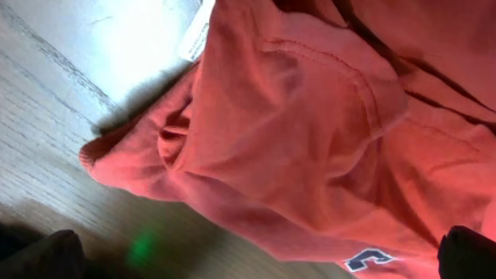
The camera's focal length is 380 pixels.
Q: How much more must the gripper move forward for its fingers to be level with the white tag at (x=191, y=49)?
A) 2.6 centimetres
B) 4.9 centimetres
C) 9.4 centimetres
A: C)
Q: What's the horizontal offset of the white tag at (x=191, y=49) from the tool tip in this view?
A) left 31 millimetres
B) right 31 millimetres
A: A)
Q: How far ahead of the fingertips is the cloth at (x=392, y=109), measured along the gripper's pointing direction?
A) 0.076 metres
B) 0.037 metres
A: A)
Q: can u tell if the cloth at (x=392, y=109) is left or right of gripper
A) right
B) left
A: A)
